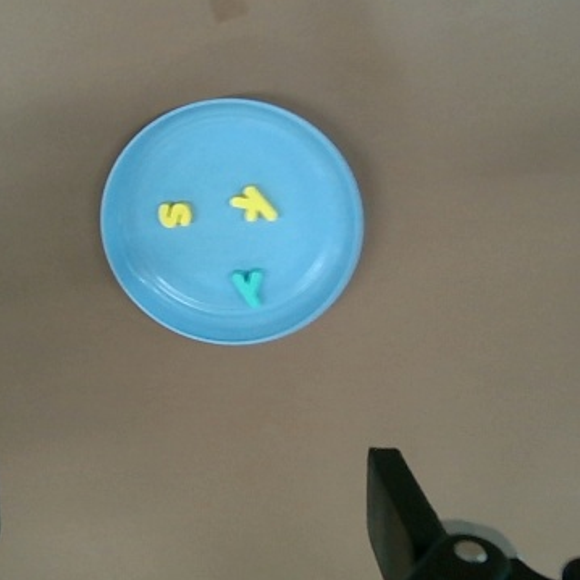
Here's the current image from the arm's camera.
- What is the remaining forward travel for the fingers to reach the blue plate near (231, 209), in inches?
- Around 12.9 in forward.
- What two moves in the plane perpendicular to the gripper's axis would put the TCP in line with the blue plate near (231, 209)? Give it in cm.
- You'd move 1.5 cm to the right and 4.6 cm up.
